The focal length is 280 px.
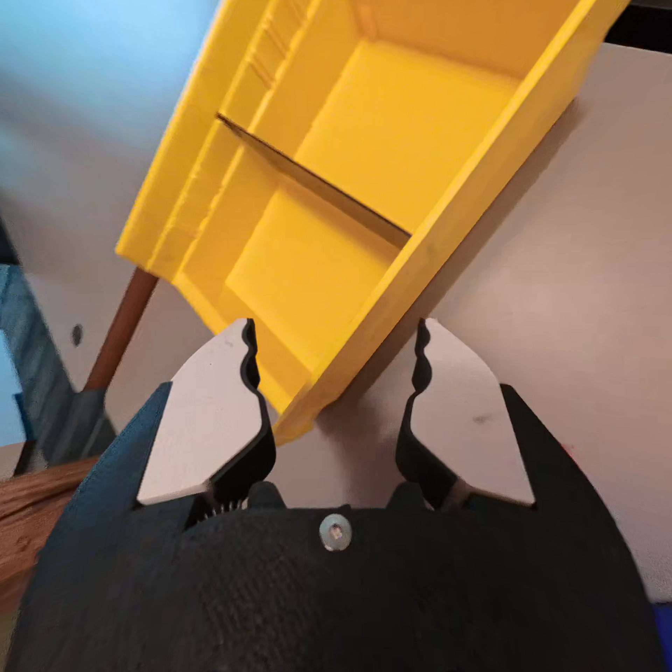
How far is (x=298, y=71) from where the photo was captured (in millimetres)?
233

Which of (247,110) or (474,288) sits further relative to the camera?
(247,110)

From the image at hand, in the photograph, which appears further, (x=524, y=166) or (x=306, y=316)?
(x=306, y=316)

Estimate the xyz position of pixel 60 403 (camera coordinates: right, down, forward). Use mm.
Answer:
(-2228, 545, 2282)

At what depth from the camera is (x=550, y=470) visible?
6.4cm

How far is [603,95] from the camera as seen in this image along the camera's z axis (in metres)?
0.172

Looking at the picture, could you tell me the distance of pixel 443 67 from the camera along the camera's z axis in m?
0.215

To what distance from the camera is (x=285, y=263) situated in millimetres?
280

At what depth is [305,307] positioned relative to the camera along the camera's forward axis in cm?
26.7

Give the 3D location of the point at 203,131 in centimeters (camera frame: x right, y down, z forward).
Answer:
(-10.3, -15.9, 22.0)

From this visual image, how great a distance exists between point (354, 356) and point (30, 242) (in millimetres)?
763

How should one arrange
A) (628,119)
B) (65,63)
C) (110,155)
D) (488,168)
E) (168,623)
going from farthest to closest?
1. (65,63)
2. (110,155)
3. (628,119)
4. (488,168)
5. (168,623)

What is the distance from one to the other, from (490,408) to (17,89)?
1.138 meters

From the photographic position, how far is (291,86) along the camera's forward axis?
0.778 ft

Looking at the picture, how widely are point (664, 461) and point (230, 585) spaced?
0.225m

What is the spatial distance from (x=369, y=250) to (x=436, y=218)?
124 mm

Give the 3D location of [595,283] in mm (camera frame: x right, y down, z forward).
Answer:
(157, -32, 170)

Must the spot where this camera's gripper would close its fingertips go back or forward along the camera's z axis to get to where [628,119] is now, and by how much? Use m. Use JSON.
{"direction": "forward", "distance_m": 0.022}

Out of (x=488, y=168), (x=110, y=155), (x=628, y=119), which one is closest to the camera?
(x=488, y=168)

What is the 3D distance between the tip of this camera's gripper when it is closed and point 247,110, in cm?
20.8

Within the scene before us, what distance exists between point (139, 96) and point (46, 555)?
1.797ft

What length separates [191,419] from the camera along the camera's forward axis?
0.076m

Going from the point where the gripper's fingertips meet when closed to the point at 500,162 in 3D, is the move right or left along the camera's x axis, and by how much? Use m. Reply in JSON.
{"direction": "right", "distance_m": 0.079}

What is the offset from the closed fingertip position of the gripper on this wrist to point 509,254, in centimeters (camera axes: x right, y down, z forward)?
(11.8, -4.8, 4.8)

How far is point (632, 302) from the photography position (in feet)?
0.531

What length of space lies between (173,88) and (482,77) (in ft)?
1.187

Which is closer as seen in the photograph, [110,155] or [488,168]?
[488,168]
